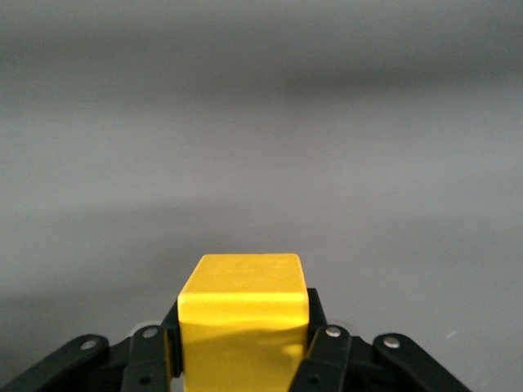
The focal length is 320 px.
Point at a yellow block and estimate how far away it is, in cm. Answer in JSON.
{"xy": [243, 302], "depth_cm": 11.6}
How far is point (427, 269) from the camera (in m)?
0.397
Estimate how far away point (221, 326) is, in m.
0.116
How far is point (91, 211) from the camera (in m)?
0.395
